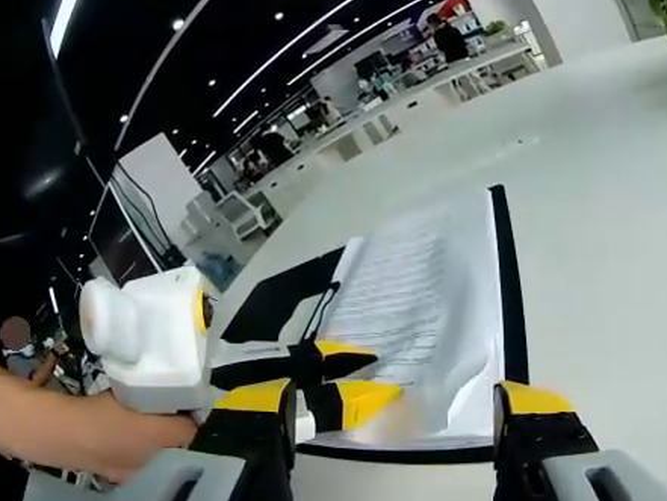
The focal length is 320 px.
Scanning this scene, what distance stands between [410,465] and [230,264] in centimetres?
398.6

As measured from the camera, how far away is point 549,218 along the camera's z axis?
0.244m

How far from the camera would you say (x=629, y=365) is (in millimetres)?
106

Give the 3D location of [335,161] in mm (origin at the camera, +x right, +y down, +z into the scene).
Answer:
(0, -837, 2928)

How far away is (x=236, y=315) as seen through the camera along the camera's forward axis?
566 millimetres

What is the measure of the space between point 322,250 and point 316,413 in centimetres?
38.7

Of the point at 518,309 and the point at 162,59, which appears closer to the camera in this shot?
the point at 518,309

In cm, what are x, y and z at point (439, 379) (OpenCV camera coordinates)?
(6.5, 8.2, 18.2)

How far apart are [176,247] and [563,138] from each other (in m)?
4.544

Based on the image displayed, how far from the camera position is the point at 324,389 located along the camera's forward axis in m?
0.190

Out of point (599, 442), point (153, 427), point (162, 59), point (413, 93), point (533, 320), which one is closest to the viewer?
point (599, 442)

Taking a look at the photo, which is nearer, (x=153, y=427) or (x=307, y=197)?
(x=153, y=427)

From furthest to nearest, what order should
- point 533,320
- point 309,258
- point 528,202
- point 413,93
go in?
point 413,93, point 309,258, point 528,202, point 533,320

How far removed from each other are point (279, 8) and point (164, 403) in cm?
467.7

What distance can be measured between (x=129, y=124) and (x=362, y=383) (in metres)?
4.597

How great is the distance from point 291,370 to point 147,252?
1.726ft

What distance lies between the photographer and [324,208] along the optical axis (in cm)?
79.9

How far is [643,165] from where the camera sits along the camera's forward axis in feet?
0.634

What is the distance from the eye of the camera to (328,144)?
105.82 inches

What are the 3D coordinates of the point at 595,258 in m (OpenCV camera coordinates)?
(0.190, 0.006, 0.176)

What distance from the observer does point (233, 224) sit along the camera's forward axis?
137.10 inches

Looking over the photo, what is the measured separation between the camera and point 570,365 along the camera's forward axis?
0.136 metres

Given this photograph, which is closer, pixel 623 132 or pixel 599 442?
pixel 599 442
